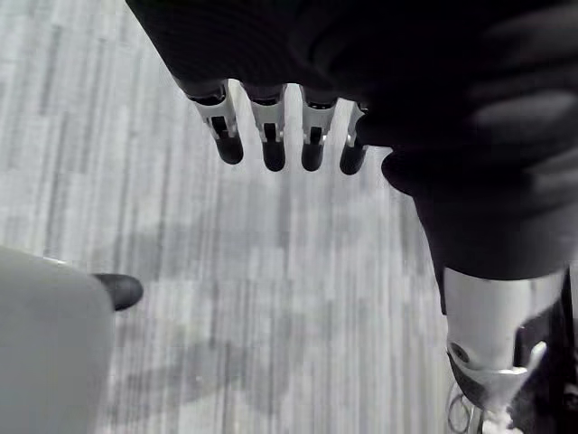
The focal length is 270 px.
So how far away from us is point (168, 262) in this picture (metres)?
0.576 m

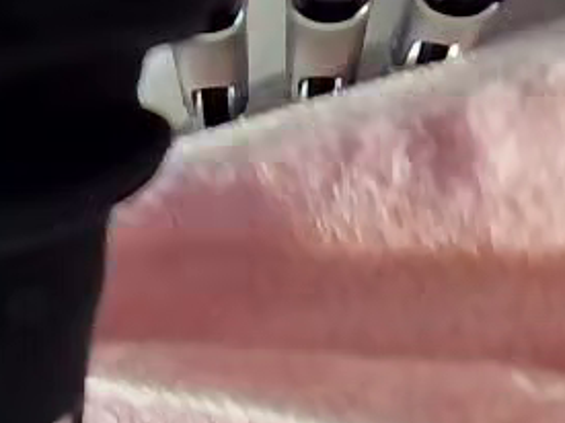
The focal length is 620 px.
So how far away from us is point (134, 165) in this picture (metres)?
0.057 m

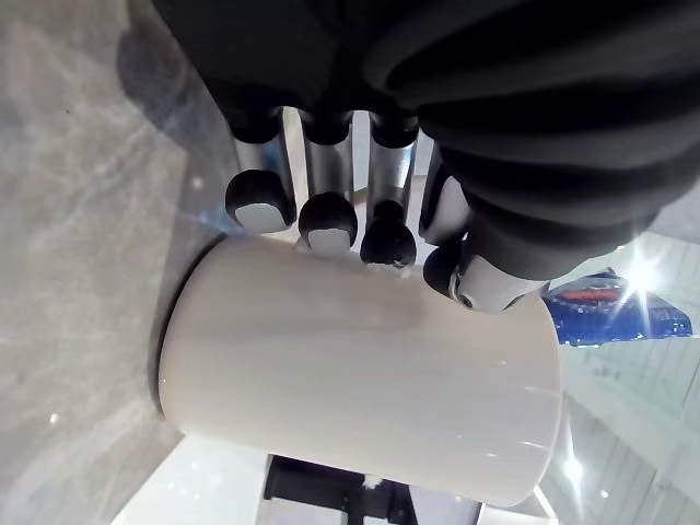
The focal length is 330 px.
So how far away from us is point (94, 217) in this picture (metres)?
0.085 m

